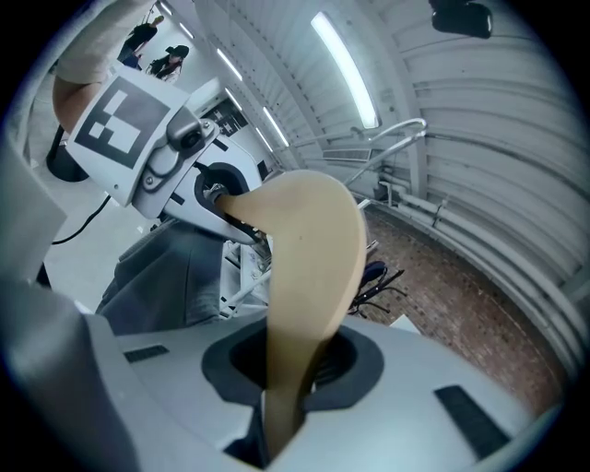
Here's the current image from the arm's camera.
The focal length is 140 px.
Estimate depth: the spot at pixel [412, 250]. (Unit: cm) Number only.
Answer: 124.3
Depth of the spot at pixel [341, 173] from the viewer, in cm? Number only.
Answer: 220.2
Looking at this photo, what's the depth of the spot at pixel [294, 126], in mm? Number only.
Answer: 2885
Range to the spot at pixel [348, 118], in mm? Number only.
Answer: 1536
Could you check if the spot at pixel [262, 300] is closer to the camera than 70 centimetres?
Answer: No
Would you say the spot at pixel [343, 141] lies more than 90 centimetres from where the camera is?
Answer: Yes
